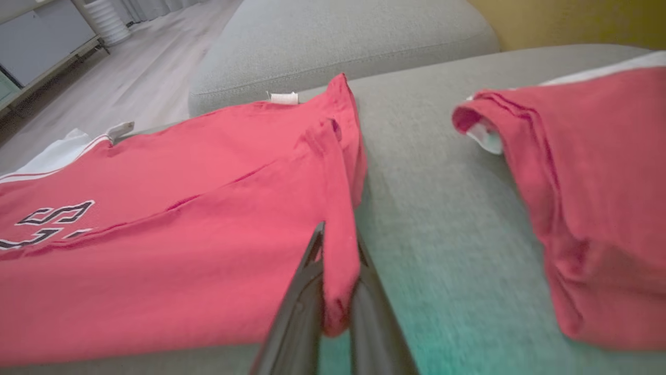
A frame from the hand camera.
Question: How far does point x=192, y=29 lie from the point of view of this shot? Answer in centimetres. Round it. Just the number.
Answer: 207

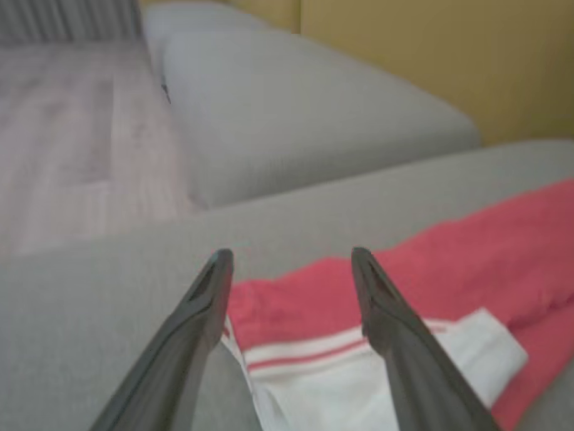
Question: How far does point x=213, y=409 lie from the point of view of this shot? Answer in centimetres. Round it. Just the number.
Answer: 16

